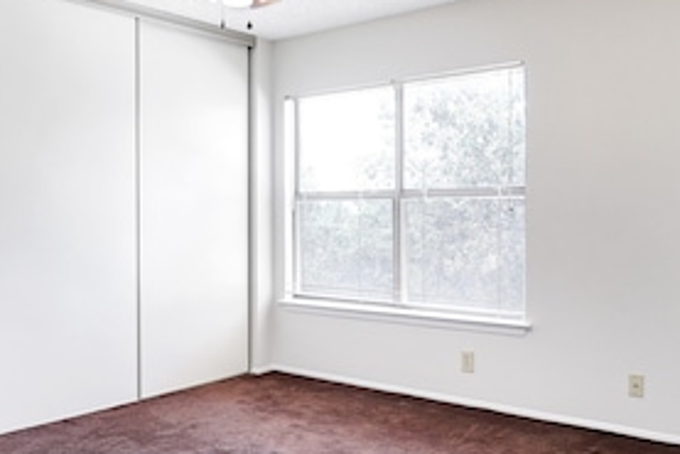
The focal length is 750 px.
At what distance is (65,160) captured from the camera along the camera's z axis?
4208mm

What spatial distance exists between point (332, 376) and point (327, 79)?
2089mm

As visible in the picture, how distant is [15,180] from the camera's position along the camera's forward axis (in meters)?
3.96

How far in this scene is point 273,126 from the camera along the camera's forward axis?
220 inches

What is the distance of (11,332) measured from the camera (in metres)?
3.95

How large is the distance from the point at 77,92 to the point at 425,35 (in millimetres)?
2189

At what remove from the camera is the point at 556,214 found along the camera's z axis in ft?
14.2

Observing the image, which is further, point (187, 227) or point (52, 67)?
point (187, 227)

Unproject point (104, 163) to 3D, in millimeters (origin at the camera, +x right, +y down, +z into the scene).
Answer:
(-1436, -389, 4426)

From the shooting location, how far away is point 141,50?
4.65m

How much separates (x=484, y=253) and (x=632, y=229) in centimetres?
89

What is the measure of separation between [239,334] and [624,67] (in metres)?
3.06

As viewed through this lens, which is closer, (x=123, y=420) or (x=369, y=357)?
(x=123, y=420)

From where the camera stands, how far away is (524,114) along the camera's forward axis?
4456 millimetres

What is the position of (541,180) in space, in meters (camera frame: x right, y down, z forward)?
(1.13, -0.27, 4.38)

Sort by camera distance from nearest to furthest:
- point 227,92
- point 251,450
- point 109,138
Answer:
1. point 251,450
2. point 109,138
3. point 227,92

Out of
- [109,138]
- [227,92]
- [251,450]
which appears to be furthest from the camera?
[227,92]

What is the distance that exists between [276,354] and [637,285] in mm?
2620

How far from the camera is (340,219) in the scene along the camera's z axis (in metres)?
5.34

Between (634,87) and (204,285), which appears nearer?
(634,87)

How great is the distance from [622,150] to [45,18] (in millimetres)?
3251

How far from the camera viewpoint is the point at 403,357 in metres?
4.92

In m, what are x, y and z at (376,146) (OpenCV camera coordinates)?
(0.24, -0.56, 5.15)
